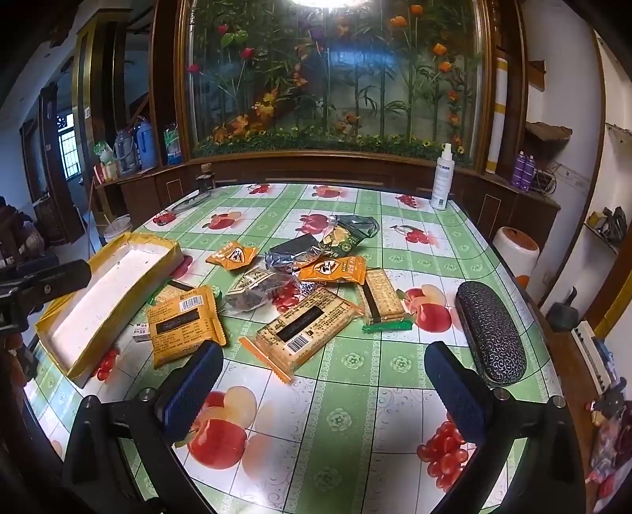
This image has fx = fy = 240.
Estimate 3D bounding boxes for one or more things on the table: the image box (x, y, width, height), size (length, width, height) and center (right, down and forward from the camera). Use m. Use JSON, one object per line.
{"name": "cracker package", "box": [239, 287, 121, 96], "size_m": [0.121, 0.061, 0.022], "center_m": [-0.013, 0.080, 0.251]}
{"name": "clear plastic snack bag", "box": [221, 268, 77, 46], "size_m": [0.099, 0.037, 0.040], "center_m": [-0.070, 0.045, 0.288]}

